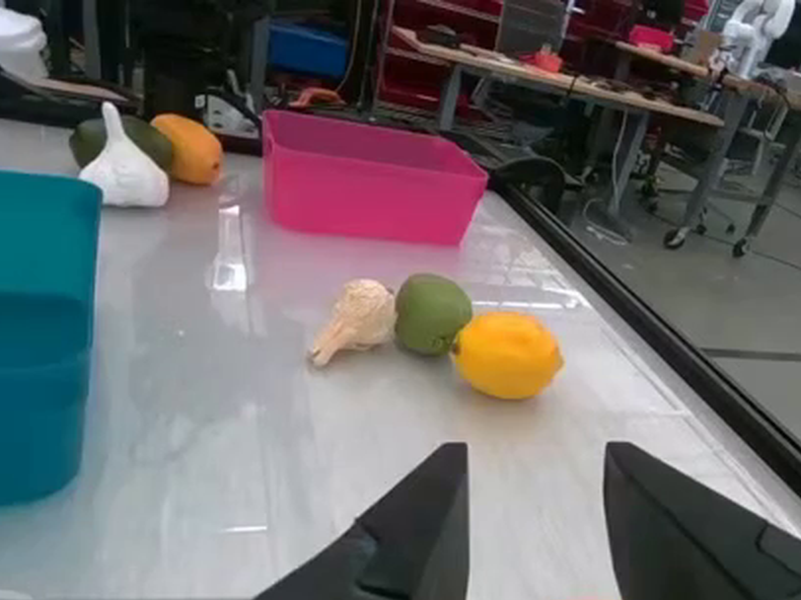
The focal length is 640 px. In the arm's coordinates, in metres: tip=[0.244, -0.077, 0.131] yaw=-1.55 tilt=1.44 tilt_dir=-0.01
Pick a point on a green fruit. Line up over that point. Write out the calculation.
Green fruit: pixel (435, 304)
Where the gripper would land: below the image
Offset right in the image ≈ -0.013 m
Offset up in the image ≈ 0.275 m
Image right, in the arm's axes = (cos(yaw), sin(yaw)) = (cos(-1.55), sin(-1.55)) = (0.021, -1.000)
Image up, in the arm's axes = (-sin(yaw), cos(yaw)) = (1.000, 0.021)
Move = offset right × image right + offset up × image up = -0.013 × (0.021, -1.000) + 0.275 × (1.000, 0.021) = (0.275, 0.019) m
Target = tip + move = (0.244, -0.077) + (0.275, 0.019) = (0.519, -0.058) m
Distance to move = √(0.275² + 0.019²) = 0.276 m
Lined up already (within 0.02 m)? 0.276 ≥ 0.02, so no
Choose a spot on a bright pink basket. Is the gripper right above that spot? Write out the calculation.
Bright pink basket: pixel (364, 180)
Where the gripper would land: below the image
Offset right in the image ≈ -0.086 m
Offset up in the image ≈ 0.435 m
Image right, in the arm's axes = (cos(yaw), sin(yaw)) = (cos(-1.55), sin(-1.55)) = (0.021, -1.000)
Image up, in the arm's axes = (-sin(yaw), cos(yaw)) = (1.000, 0.021)
Move = offset right × image right + offset up × image up = -0.086 × (0.021, -1.000) + 0.435 × (1.000, 0.021) = (0.433, 0.095) m
Target = tip + move = (0.244, -0.077) + (0.433, 0.095) = (0.677, 0.018) m
Distance to move = √(0.433² + 0.095²) = 0.443 m
Lined up (within 0.02 m)? 0.443 ≥ 0.02, so no
